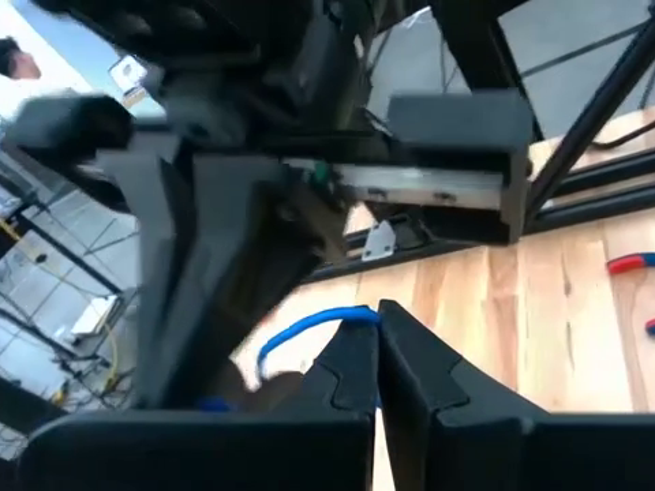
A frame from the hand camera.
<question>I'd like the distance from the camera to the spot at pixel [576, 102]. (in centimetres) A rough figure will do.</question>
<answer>179 centimetres</answer>
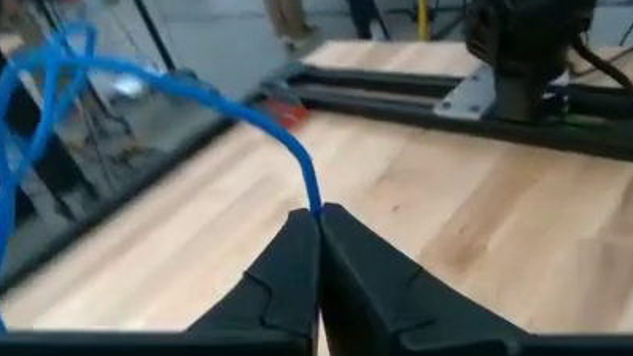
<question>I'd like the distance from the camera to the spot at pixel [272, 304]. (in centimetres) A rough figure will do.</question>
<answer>7 centimetres</answer>
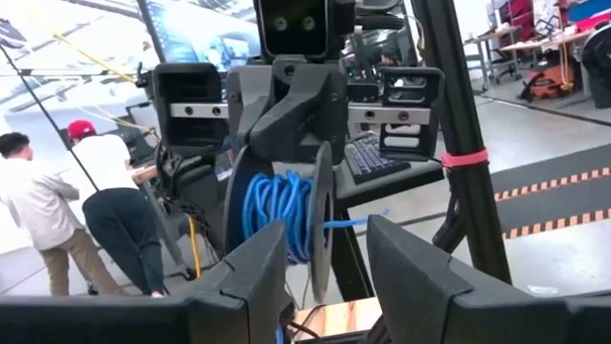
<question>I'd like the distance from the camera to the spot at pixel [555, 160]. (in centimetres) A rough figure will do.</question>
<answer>261 centimetres</answer>
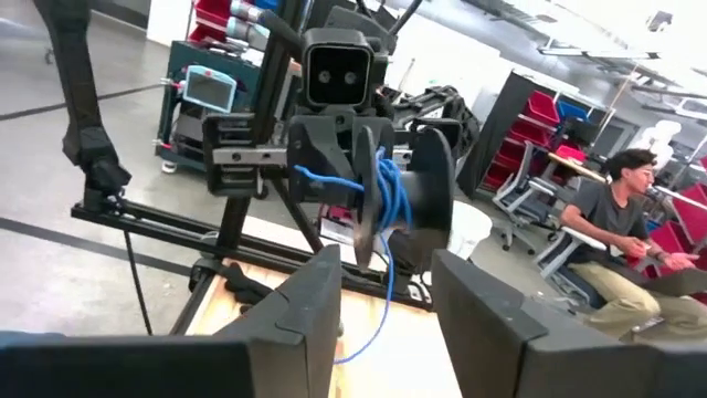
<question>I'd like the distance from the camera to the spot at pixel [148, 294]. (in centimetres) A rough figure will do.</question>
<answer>152 centimetres</answer>
